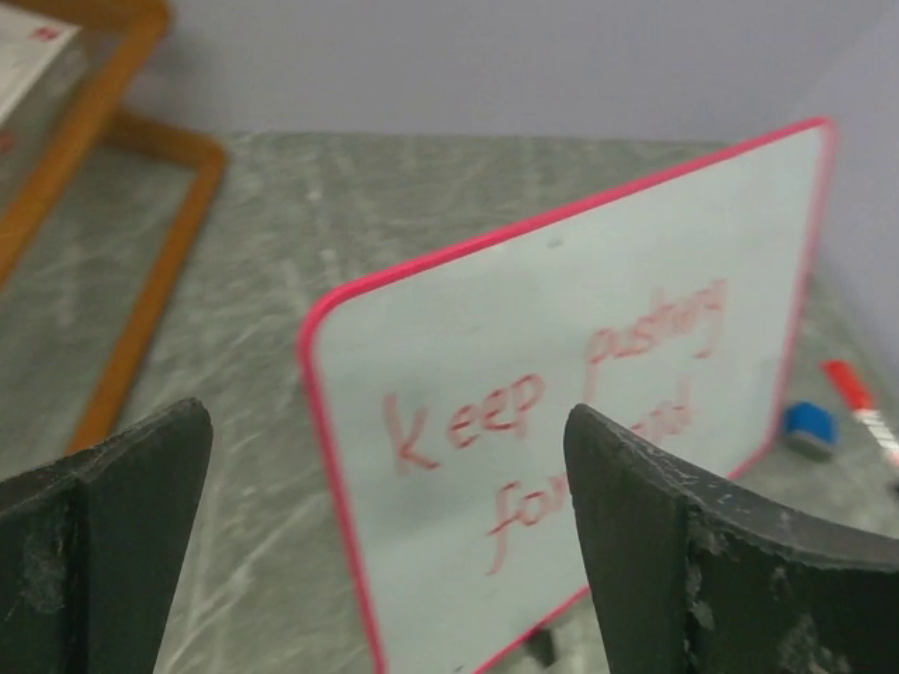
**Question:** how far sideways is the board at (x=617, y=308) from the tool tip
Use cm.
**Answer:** 12.5 to the right

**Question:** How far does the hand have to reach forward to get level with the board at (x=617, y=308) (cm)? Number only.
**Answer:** 15.9

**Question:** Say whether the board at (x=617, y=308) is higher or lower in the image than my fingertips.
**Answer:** higher

